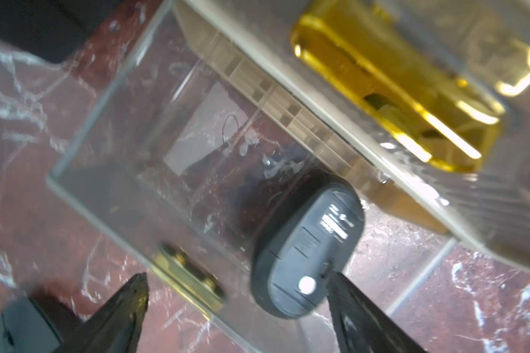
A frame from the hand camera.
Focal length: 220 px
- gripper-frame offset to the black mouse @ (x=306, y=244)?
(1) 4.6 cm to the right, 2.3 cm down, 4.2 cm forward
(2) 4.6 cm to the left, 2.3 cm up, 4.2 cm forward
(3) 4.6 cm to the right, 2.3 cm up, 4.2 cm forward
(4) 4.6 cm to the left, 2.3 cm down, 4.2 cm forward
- 1
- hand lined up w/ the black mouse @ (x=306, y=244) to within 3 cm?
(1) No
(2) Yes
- 1
